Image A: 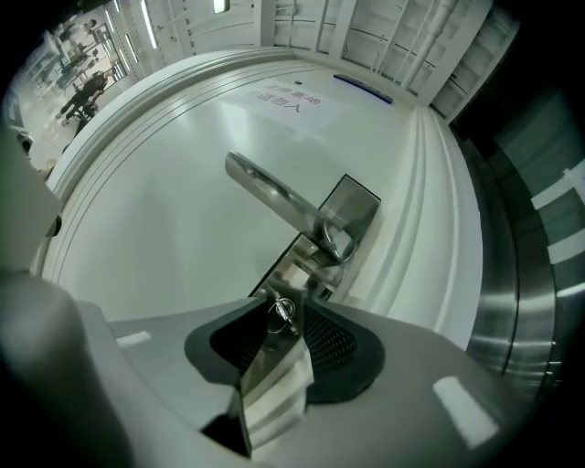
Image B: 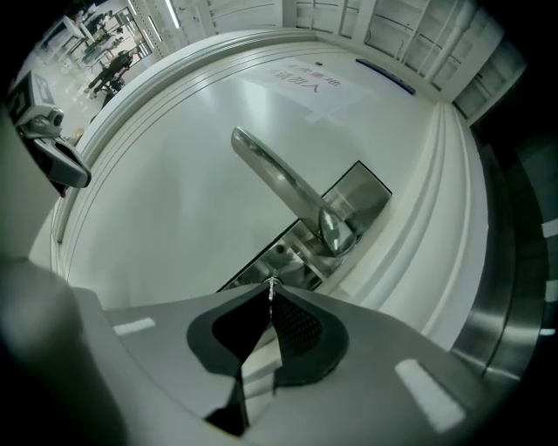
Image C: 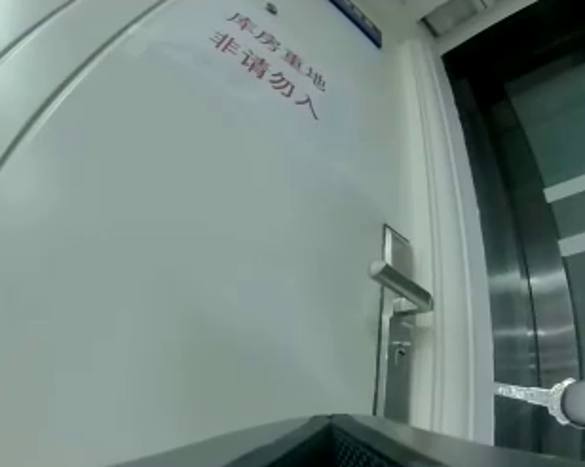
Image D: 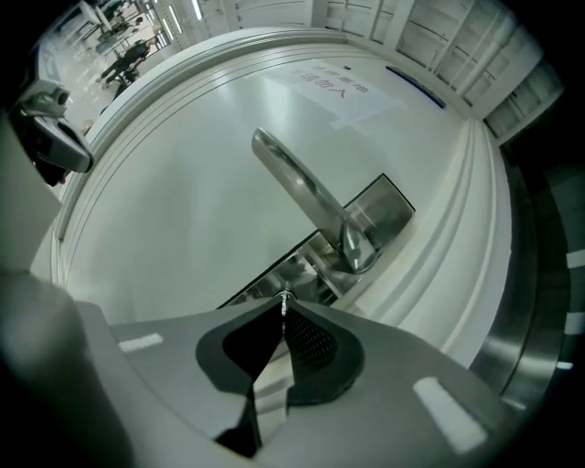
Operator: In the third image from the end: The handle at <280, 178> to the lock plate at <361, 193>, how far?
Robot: 12.8 cm
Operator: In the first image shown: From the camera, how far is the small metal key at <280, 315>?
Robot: 12.6 cm
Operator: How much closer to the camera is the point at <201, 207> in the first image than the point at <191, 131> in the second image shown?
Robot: 3.4 cm
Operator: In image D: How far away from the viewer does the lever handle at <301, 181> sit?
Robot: 9.3 cm
